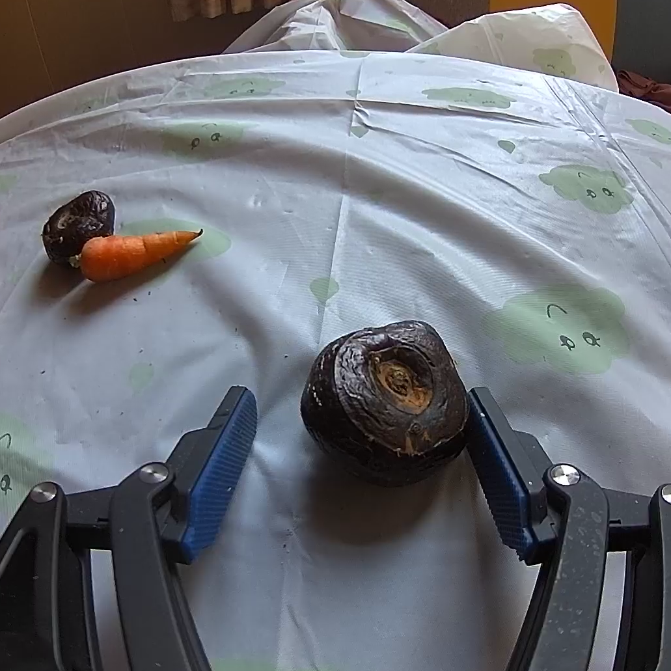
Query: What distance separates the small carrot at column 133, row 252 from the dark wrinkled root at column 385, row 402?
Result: Approx. 5.0 in.
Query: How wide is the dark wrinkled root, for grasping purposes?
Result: Approx. 1.7 in.
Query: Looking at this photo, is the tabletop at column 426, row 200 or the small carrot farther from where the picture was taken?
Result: The tabletop.
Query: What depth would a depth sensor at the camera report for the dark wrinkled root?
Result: Approx. 3.8 in.
